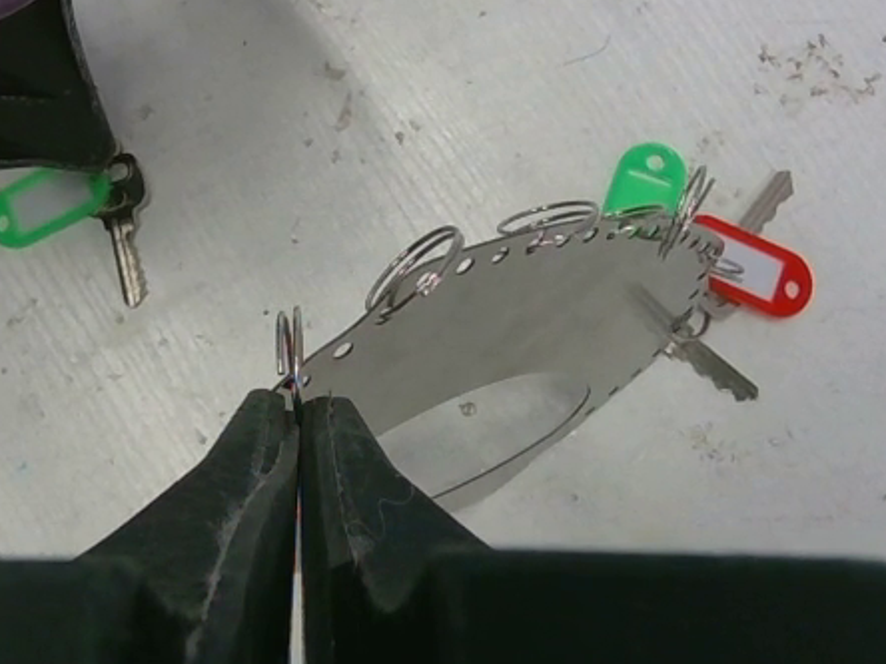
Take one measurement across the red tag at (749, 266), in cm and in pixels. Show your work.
True size ~ 2.2 cm
Edge pixels: (733, 302), (761, 240)
Apparent size = sqrt((761 - 733)**2 + (302 - 240)**2) = 68 px
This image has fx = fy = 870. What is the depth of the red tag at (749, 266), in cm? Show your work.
Depth = focal length * true size / apparent size = 870 * 2.2 / 68 = 28.1 cm
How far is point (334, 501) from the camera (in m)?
0.095
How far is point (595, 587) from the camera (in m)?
0.033
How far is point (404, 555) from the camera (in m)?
0.079
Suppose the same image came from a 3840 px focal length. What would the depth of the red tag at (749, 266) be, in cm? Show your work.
Depth = focal length * true size / apparent size = 3840 * 2.2 / 68 = 124.2 cm
